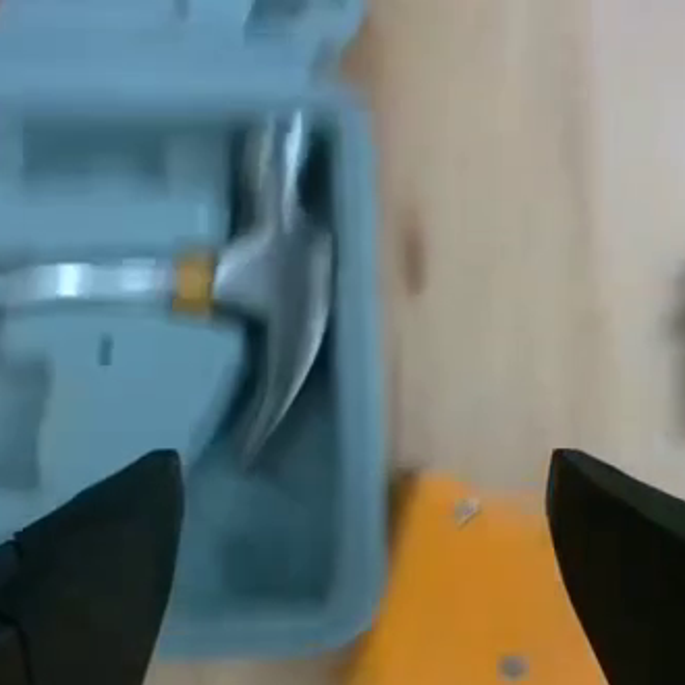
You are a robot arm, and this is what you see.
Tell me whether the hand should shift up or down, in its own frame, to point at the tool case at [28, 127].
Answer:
up
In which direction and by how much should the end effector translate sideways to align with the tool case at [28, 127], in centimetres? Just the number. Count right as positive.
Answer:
-7.5
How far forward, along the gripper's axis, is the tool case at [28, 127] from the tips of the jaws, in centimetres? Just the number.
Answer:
6.3
